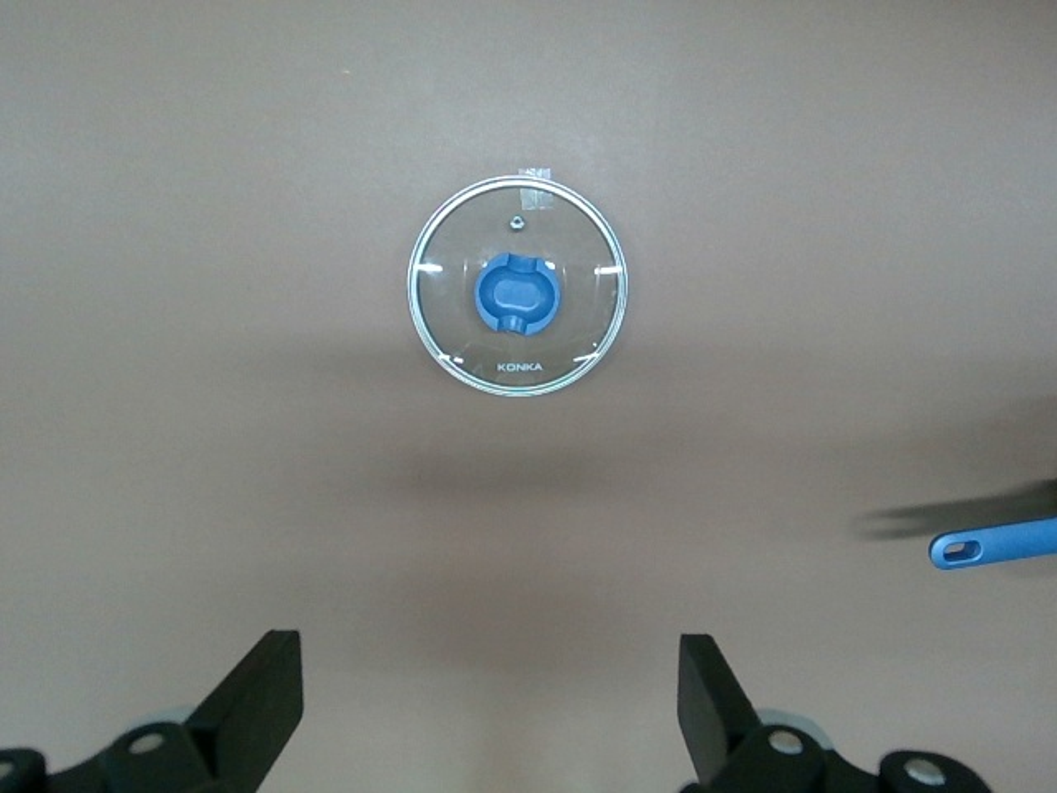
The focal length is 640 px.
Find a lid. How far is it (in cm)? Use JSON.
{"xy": [521, 308], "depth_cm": 48.3}
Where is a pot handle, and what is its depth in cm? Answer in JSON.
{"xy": [991, 547], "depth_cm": 46.3}
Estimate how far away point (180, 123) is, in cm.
46.2
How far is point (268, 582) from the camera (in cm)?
56.0
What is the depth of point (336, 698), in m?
0.593
